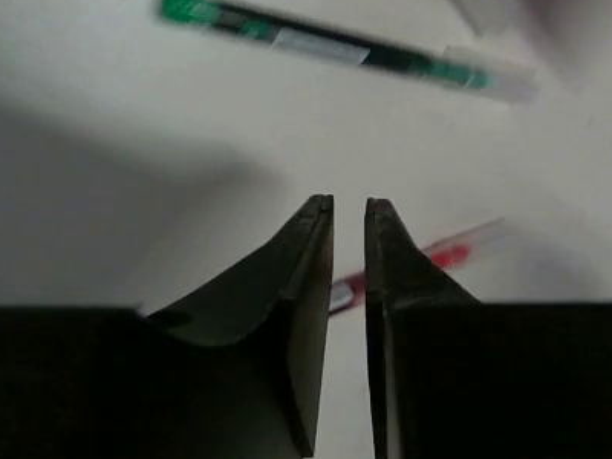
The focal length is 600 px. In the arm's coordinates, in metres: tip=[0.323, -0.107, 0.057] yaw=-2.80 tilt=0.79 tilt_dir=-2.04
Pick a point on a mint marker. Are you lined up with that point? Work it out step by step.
Mint marker: pixel (179, 6)
Going straight down, the gripper lands at: (267, 155)
Gap right in the picture ≈ -0.023 m
Gap up in the picture ≈ 0.048 m
Picture right, in the arm's axes = (cos(yaw), sin(yaw)) = (cos(-2.80), sin(-2.80)) = (-0.942, -0.335)
Picture up, in the arm's axes = (-sin(yaw), cos(yaw)) = (0.335, -0.942)
Move = gap right · picture right + gap up · picture up = -0.023 · (-0.942, -0.335) + 0.048 · (0.335, -0.942) = (0.038, -0.038) m
Target = tip + move = (0.323, -0.107) + (0.038, -0.038) = (0.361, -0.145) m
Distance to move = √(0.038² + (-0.038)²) = 0.054 m
Lined up (within 0.02 m)? 0.054 ≥ 0.02, so no
